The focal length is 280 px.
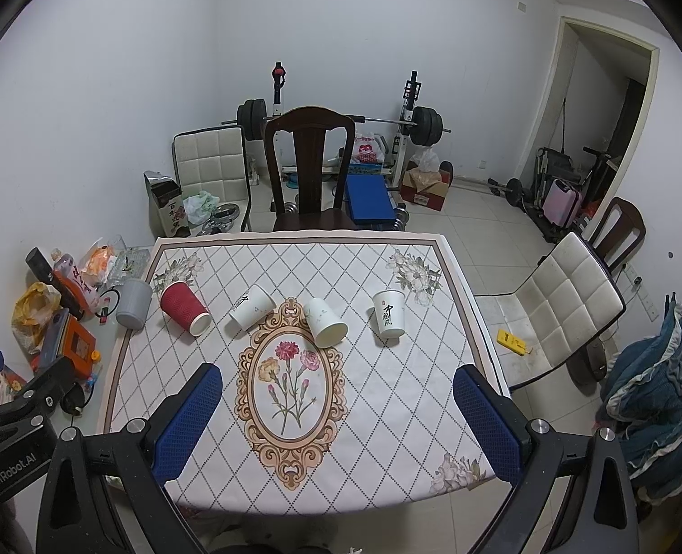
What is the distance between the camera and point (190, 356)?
1.748 feet

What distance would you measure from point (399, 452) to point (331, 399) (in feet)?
0.560

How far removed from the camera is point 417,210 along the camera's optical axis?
7.486ft

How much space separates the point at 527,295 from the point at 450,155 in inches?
78.62

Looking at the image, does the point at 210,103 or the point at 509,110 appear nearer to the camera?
the point at 210,103

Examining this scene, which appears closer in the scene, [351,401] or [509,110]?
[351,401]

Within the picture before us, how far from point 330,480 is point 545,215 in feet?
10.132

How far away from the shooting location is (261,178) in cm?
242.9

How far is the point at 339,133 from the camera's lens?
2248 millimetres

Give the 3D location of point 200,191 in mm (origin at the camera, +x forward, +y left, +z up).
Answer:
(1326, 757, 471)

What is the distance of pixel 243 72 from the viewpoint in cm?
171.0

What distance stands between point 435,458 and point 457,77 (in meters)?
2.734

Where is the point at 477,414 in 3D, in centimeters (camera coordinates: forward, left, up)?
(8.6, -5.1, -5.1)

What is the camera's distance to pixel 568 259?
2.752ft

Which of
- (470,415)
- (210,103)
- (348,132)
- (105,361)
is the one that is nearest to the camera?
(470,415)

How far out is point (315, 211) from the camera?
143.2 centimetres

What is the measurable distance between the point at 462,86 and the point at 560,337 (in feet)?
7.495

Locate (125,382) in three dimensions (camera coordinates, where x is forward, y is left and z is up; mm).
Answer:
(461, 494, -239)

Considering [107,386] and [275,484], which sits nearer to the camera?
[275,484]

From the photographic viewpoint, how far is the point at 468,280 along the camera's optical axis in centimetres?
178.2

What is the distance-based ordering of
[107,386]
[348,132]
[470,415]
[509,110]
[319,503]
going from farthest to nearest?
[509,110]
[348,132]
[107,386]
[319,503]
[470,415]

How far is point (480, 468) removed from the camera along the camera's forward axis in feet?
1.341

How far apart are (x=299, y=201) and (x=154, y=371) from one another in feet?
3.600
